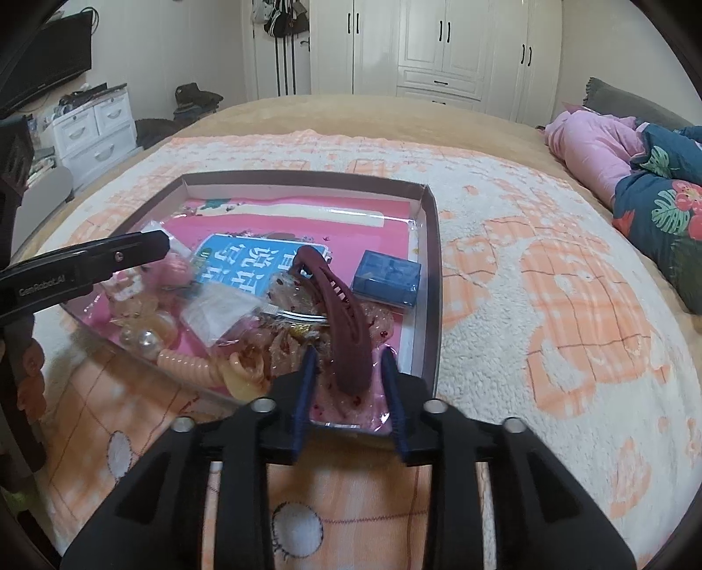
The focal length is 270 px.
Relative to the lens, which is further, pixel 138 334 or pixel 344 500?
pixel 138 334

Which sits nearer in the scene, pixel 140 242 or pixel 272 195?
pixel 140 242

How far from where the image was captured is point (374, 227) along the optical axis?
248 mm

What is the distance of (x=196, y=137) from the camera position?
58.9 centimetres

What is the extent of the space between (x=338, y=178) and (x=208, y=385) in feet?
0.722

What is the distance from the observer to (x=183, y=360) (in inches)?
5.13

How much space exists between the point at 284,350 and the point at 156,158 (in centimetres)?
65.4

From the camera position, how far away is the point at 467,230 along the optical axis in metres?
0.245

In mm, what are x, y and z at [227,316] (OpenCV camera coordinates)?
(-64, 15, 133)

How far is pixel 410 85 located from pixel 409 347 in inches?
100.56

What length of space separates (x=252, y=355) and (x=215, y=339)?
2.1cm

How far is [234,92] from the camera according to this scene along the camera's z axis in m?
2.234

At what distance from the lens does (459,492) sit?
43 mm

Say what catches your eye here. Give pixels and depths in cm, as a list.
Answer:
- small blue box (386, 279): 16.6 cm
- shallow brown box (432, 246): 18.5 cm
- dark red hair clip (338, 316): 13.2 cm

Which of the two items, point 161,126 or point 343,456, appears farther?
point 161,126

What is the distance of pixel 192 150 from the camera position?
1.570 ft

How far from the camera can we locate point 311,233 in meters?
0.240

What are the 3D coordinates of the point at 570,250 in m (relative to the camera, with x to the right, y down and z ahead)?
(0.261, -0.045, 0.235)
